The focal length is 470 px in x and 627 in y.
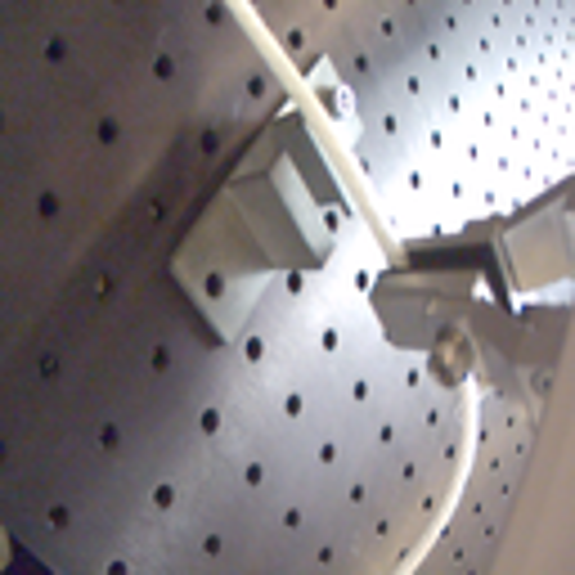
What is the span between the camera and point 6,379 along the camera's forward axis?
11.5cm

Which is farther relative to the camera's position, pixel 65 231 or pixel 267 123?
pixel 267 123

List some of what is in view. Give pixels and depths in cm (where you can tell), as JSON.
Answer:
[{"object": "small metal bracket", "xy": [253, 208], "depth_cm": 14.8}, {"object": "cable", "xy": [339, 168]}]

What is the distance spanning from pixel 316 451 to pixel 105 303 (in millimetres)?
93

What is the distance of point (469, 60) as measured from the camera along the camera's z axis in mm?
242

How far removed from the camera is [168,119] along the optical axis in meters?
0.142

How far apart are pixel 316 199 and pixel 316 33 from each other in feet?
0.172

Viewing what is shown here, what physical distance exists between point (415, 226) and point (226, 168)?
0.325 ft

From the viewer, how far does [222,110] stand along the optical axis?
0.153 m

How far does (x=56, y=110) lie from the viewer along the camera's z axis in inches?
4.76

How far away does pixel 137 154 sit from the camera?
13.7 cm

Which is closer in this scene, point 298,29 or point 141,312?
point 141,312

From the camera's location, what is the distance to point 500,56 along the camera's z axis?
26.5cm

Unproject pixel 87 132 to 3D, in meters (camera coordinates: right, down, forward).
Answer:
(-0.060, -0.035, 0.127)

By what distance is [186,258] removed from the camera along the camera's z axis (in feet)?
0.472

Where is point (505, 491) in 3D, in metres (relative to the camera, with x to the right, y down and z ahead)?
(0.145, 0.102, 0.287)

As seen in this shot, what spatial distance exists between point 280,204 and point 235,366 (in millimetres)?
48

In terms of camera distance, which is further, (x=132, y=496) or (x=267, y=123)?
(x=267, y=123)
